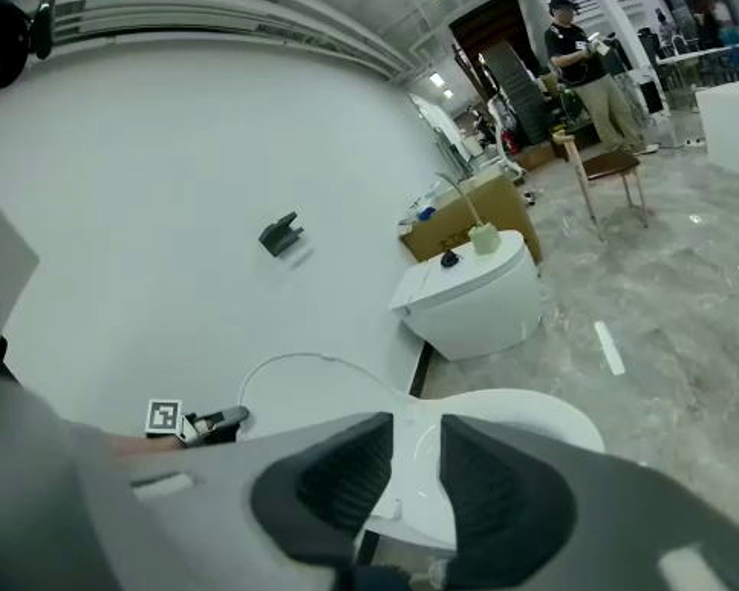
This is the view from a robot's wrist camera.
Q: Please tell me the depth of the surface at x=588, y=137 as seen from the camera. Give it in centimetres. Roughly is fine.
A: 200 cm, roughly.
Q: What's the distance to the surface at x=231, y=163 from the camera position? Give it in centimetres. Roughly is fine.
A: The surface at x=231, y=163 sits about 93 cm away.
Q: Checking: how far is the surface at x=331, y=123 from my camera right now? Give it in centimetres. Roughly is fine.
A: Estimated at 159 cm.
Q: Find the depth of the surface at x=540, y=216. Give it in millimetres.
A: Roughly 1716 mm.
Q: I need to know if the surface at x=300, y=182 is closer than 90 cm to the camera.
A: No.
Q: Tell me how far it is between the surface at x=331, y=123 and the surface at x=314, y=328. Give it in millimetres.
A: approx 1593 mm
